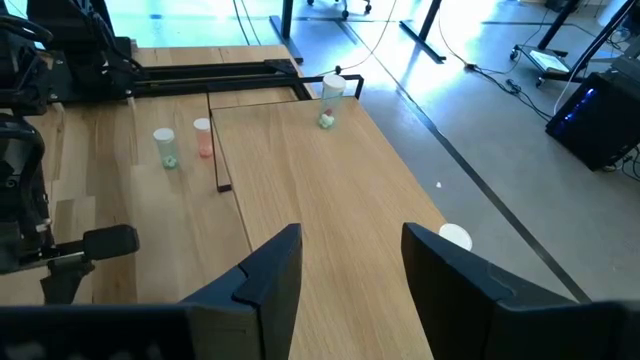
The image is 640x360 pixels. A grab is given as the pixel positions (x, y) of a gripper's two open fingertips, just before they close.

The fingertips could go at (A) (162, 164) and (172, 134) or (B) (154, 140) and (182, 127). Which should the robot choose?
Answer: A

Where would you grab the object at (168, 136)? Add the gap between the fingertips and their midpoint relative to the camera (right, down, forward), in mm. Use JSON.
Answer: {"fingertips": [[150, 152], [184, 146]], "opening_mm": 46, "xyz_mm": [-238, -47, 482]}

